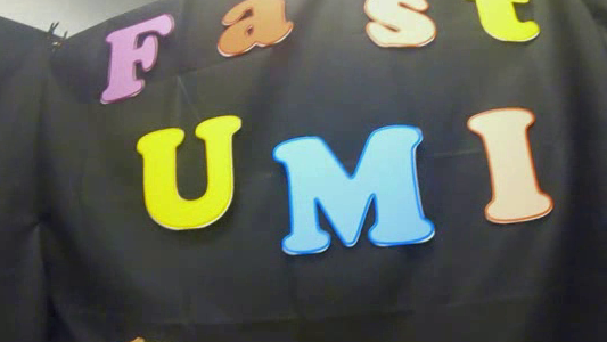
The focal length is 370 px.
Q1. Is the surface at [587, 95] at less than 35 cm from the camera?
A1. no

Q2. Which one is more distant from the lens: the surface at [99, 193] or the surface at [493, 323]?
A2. the surface at [99, 193]

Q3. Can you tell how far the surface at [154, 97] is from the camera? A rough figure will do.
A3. 98 cm

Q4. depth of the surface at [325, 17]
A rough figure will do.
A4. 92 cm

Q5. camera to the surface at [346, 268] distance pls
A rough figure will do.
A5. 79 cm

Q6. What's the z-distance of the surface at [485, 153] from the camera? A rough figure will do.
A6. 77 cm

